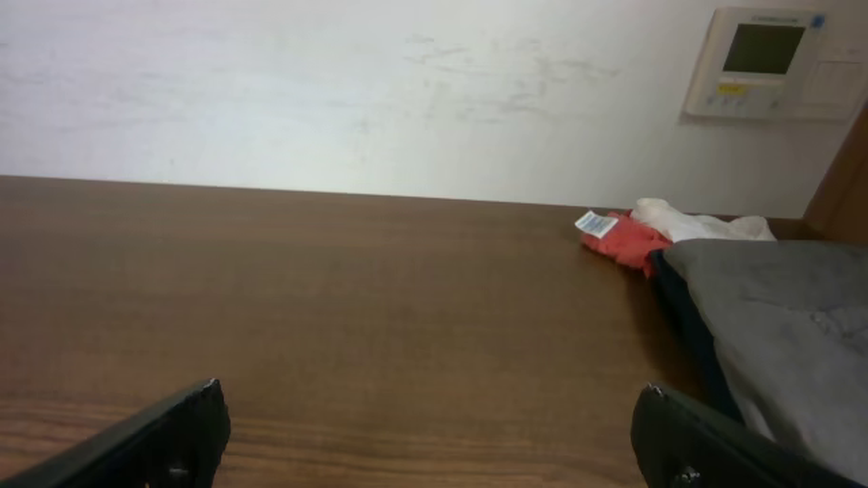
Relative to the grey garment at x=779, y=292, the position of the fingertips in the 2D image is lower.
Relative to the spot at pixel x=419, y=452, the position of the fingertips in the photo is higher.
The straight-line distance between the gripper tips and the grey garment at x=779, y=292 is 40.0 cm.
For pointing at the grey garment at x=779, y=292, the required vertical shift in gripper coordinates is down.
